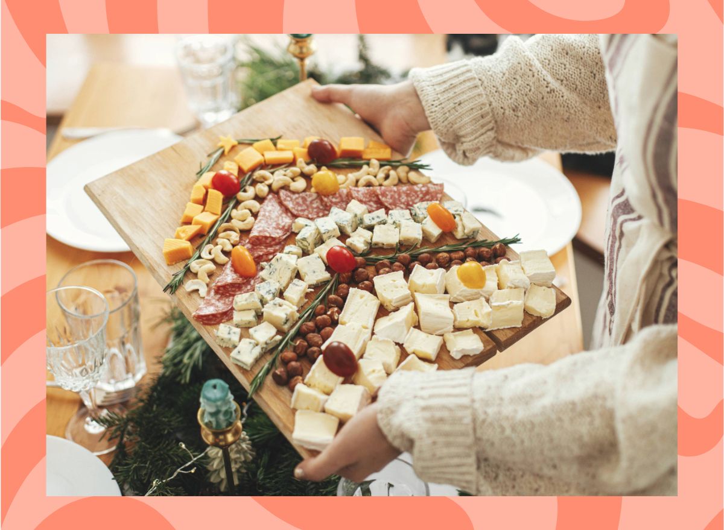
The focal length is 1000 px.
In this image, the depth of the cable knit cuff seen at (432, 424) is roughly seventy-seven centimetres.
In this image, the depth of the sweater sleeve seen at (545, 422) is roughly seventy-four centimetres.
In this image, the depth of the white plate seen at (515, 199) is roughly one hundred twenty-four centimetres.
In this image, the depth of the point at (244, 145) is roughly one hundred seven centimetres.
In this image, the depth of the clear drinking glass seen at (79, 356) is roughly ninety-three centimetres.
